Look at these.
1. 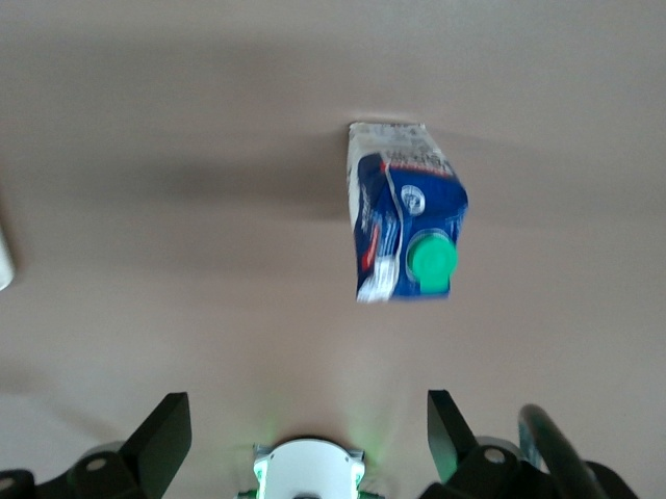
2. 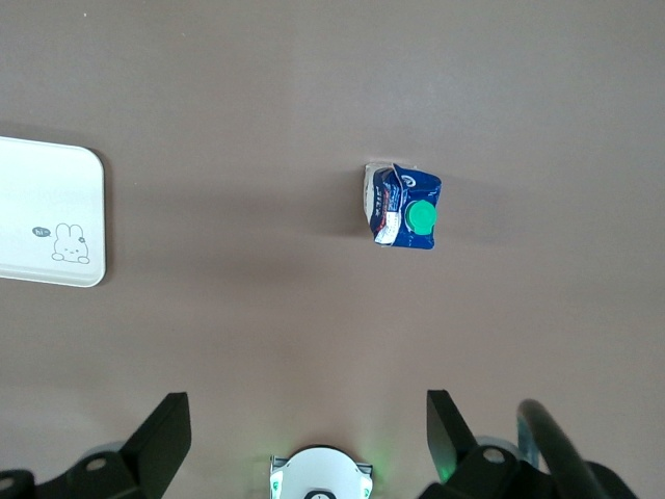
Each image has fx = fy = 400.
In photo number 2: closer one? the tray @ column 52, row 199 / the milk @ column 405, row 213 The milk.
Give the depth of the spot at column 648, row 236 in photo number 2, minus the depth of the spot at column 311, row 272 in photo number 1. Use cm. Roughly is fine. 12 cm.
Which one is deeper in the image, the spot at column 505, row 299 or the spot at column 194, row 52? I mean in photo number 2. The spot at column 505, row 299.
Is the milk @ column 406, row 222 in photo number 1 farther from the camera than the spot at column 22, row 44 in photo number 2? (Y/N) N.
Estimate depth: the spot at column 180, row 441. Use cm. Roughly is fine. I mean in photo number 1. Around 14 cm.
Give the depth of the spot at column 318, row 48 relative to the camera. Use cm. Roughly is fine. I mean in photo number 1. Around 37 cm.
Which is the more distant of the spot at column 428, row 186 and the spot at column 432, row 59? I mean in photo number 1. The spot at column 432, row 59.
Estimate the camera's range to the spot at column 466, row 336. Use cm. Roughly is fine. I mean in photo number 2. Around 66 cm.
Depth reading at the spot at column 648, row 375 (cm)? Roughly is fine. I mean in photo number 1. Around 59 cm.
